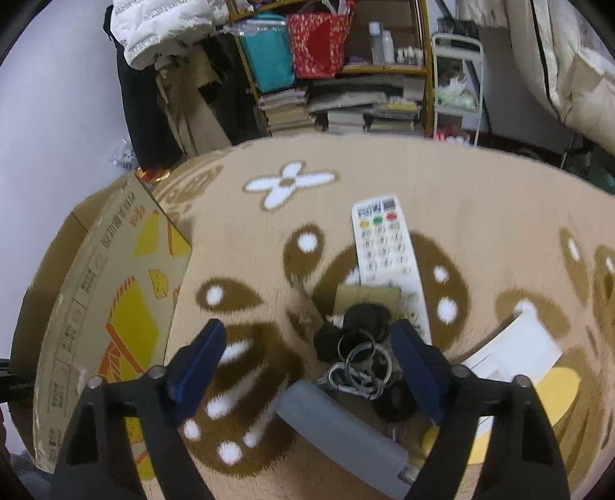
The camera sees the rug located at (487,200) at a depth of 20.4 cm.
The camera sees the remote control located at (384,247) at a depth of 17.4 cm.
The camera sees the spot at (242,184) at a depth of 30.1 cm.
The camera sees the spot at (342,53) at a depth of 61.7 cm.
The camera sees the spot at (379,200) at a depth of 19.8 cm.
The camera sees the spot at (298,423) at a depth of 11.0 cm.
